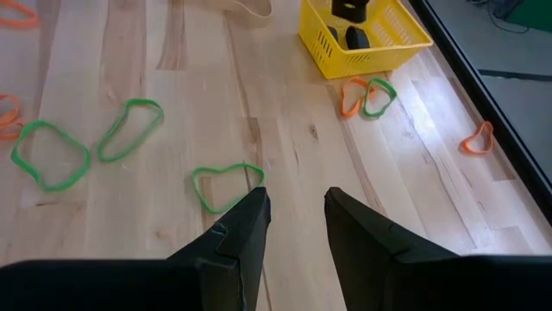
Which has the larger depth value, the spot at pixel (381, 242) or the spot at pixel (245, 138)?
The spot at pixel (245, 138)
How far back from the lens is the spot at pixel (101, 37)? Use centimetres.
About 30.2 centimeters
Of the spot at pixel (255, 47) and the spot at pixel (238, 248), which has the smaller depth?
The spot at pixel (238, 248)
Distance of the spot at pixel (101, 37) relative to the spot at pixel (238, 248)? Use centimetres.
About 33.5 centimeters
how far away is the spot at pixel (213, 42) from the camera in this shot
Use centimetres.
About 34.0 centimeters
